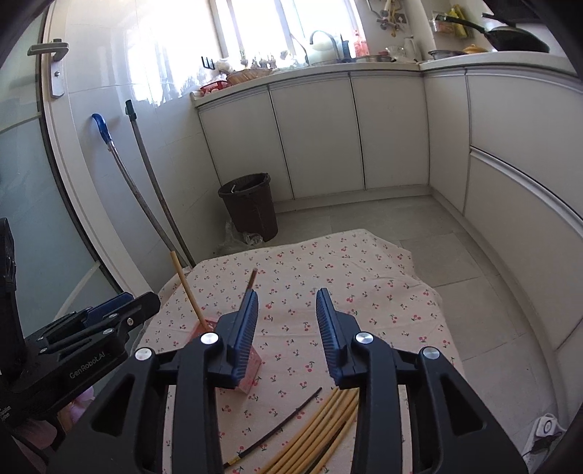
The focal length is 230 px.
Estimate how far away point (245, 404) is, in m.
0.27
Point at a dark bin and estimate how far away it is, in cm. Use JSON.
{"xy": [247, 199], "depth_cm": 97.2}
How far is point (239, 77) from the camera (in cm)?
96.2
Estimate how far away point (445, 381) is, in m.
0.05
